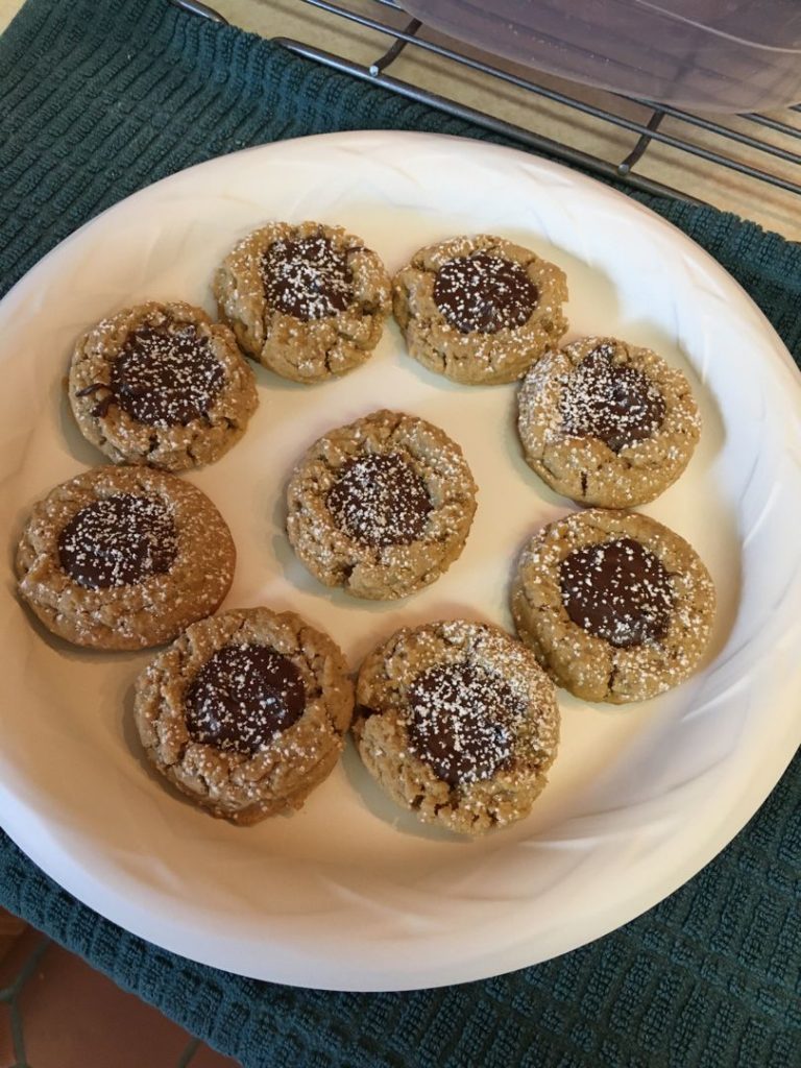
What would you say the width of the golden brown cookie at (246, 712) is (centimeters)?
=> 6.0 cm
For a two-finger grasp, how wide is the round cookie at (123, 558) (centimeters)?
=> 6.1 cm
How distant is the round cookie at (123, 558) from the golden brown cookie at (246, 712) (centimeters)?
=> 5.6 cm
what is distance of the round cookie at (123, 558) to the camera
[centimeters]
=> 37.0 cm
